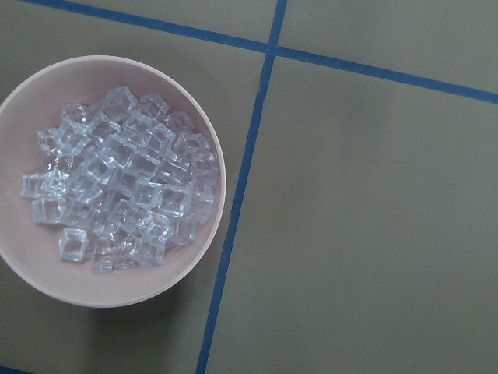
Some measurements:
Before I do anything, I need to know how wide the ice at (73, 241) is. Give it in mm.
around 26 millimetres
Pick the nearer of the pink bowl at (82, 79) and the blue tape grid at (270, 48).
the pink bowl
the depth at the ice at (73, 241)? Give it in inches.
around 13.4 inches
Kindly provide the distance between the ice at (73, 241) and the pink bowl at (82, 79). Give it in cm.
around 14.9 centimetres
